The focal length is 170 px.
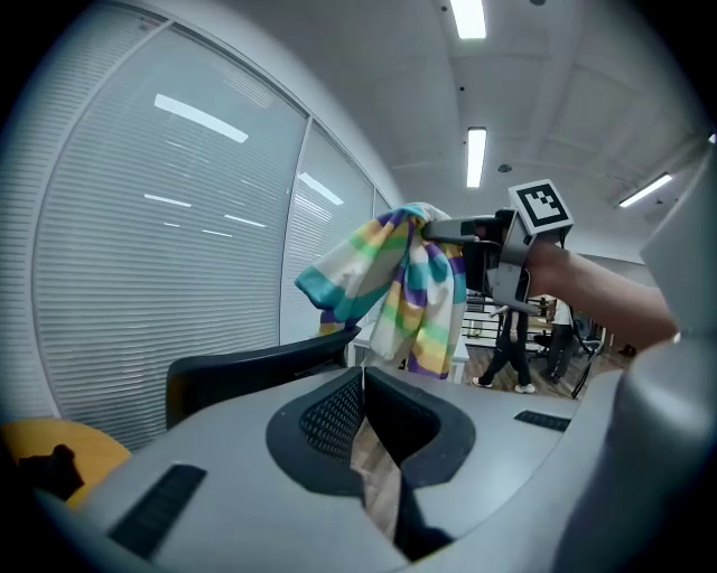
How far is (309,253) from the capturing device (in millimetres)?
1019

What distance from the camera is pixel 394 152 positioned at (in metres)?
2.295

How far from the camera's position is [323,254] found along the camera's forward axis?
1131 mm

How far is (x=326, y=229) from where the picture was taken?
1.139 m

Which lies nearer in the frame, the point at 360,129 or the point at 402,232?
the point at 402,232

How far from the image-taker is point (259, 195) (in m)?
0.683

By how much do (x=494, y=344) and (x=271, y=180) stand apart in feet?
13.748

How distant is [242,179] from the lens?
0.596 m

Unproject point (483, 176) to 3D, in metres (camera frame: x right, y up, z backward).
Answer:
(2.357, 2.095, -2.476)

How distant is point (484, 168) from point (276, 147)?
3.412 meters

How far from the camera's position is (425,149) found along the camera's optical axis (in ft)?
7.349

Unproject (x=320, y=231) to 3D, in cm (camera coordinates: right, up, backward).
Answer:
(-26.3, 36.7, -109.2)

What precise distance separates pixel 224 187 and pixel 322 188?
651mm

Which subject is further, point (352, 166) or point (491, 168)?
point (491, 168)

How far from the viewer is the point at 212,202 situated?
0.505 metres

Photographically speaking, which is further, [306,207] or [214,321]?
[306,207]

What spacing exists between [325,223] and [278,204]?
15.17 inches
